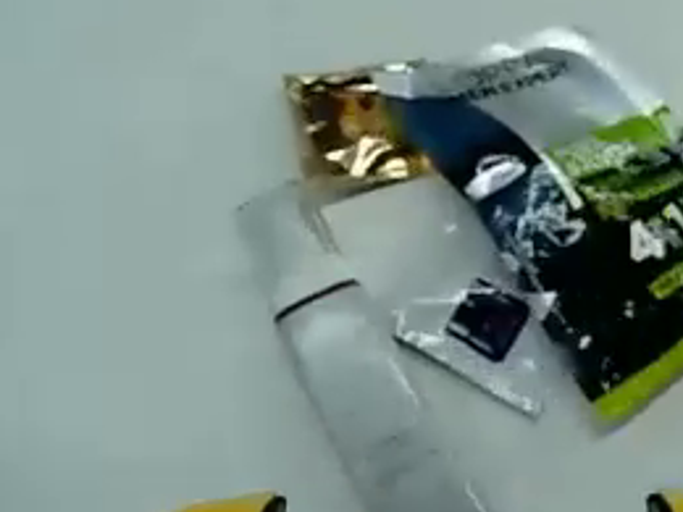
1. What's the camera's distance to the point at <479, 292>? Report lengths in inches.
7.0
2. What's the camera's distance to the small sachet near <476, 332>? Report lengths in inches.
6.8
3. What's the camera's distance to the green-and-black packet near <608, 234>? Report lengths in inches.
7.1
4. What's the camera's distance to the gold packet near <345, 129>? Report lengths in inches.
8.4
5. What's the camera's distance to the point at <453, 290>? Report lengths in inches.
7.1
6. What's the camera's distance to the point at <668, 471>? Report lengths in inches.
5.7
